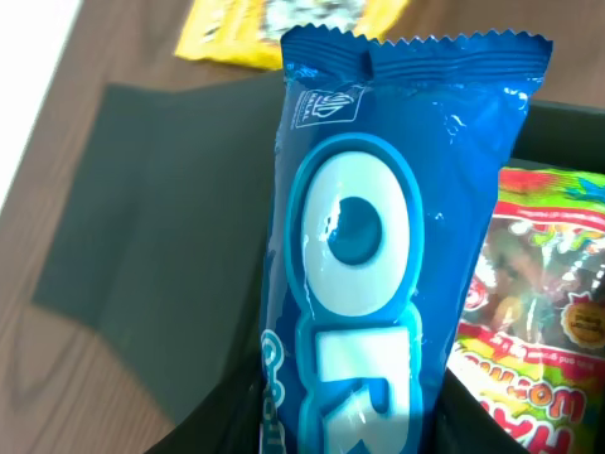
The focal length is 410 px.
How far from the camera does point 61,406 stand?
1.098ft

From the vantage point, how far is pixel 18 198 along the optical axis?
0.40m

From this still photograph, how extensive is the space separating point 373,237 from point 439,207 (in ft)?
0.04

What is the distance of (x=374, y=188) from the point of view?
64 mm

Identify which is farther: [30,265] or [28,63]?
[28,63]

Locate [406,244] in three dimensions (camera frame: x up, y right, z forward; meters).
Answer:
(-0.003, 0.016, 0.063)

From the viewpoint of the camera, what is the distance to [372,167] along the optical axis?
0.211ft

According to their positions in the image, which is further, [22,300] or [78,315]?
[22,300]

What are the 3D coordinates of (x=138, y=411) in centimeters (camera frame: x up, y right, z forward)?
(-13.5, -11.9, 30.8)

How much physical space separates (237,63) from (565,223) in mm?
247

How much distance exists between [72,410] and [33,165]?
21.9 centimetres

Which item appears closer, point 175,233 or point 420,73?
point 420,73

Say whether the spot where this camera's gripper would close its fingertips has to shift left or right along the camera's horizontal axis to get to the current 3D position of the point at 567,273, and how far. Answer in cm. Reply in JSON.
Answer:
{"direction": "right", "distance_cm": 12.8}

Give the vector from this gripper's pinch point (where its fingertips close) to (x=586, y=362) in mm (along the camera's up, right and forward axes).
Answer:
(-35, 135, 97)

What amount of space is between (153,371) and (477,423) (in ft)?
0.76

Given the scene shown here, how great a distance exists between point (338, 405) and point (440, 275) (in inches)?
1.02

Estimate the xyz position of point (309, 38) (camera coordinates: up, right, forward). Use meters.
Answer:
(0.034, 0.001, 0.074)

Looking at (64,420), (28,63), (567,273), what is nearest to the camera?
(567,273)

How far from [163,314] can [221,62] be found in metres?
0.20

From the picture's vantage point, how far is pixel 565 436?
0.19 metres

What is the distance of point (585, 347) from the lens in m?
0.19

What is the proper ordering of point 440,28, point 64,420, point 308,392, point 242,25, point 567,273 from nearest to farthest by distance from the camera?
1. point 308,392
2. point 567,273
3. point 440,28
4. point 242,25
5. point 64,420

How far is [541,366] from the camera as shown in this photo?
0.644 ft

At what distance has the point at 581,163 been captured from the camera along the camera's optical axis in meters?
0.20

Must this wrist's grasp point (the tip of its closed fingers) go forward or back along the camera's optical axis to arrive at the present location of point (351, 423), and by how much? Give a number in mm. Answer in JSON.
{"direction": "back", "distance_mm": 32}

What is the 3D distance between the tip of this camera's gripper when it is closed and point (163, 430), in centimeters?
25.4

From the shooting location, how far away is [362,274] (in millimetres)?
63
